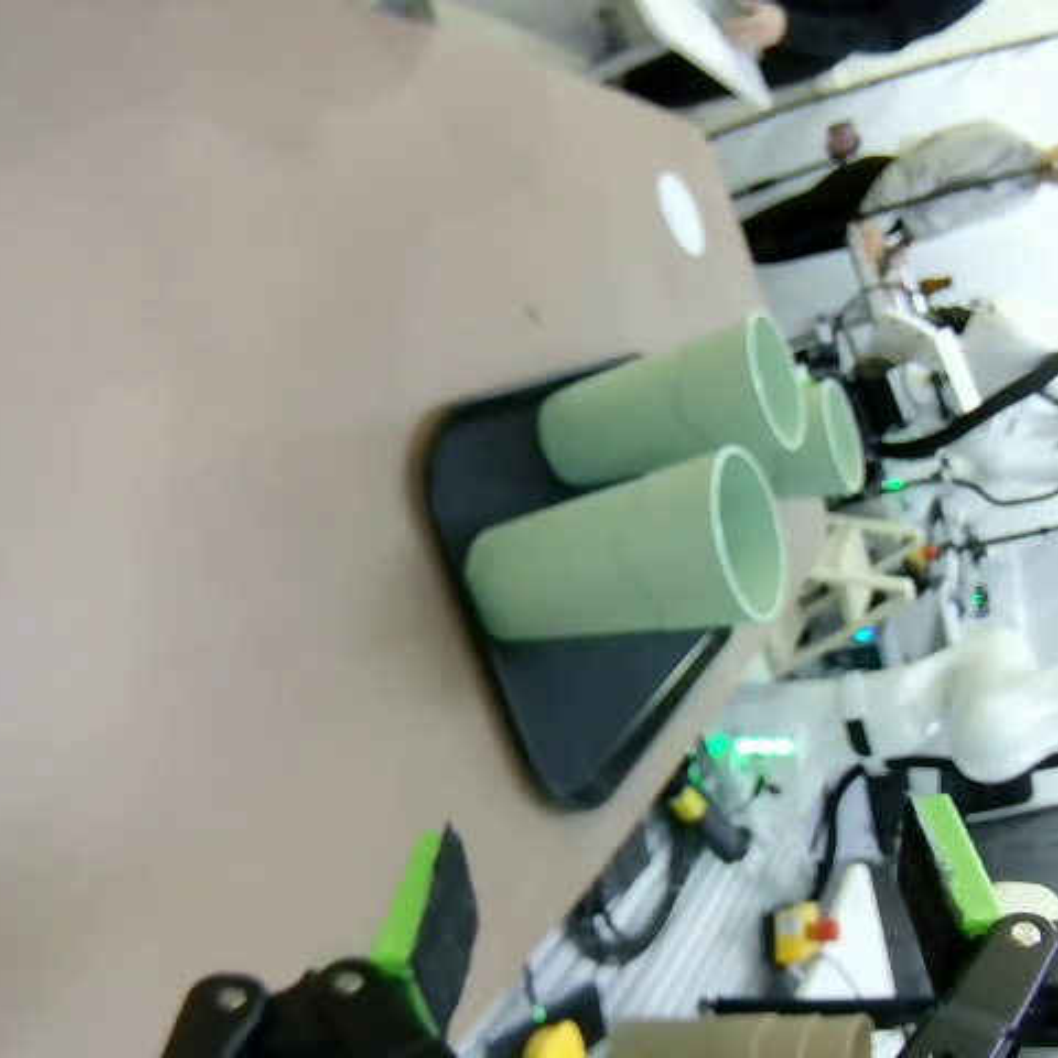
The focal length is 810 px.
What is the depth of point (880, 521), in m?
2.275
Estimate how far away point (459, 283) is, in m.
0.487
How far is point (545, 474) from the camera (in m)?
0.527
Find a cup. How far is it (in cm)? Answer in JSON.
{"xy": [673, 549], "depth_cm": 36.7}
